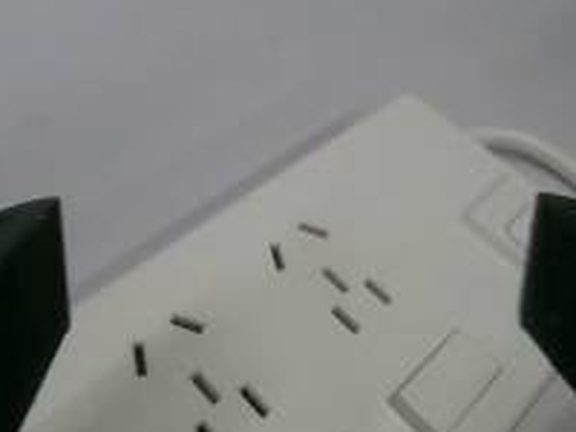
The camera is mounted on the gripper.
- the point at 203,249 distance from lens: 0.157 metres
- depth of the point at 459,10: 0.295 metres
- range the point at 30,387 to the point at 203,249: 0.077 metres
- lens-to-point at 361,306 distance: 0.157 metres
